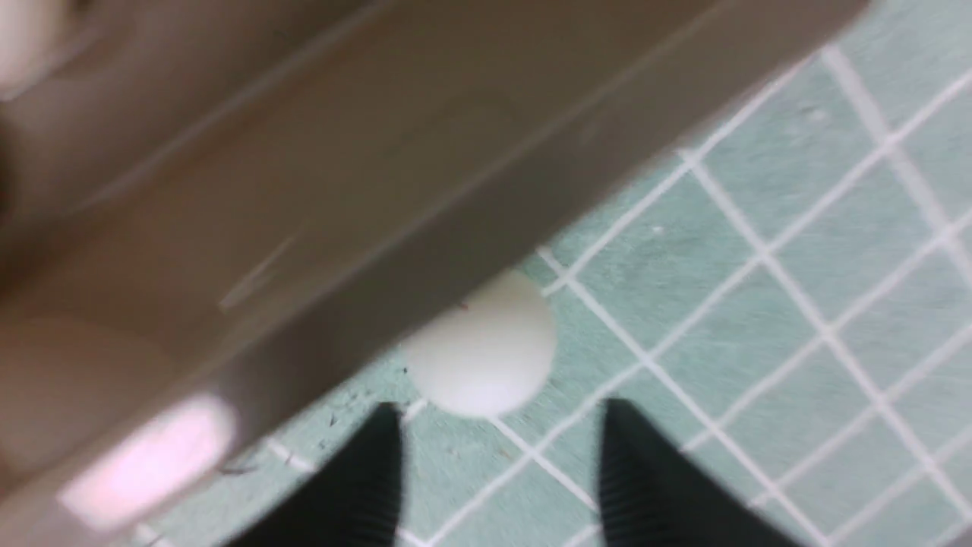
the white ball seen at (481, 352) aperture needed (centimeters): 4
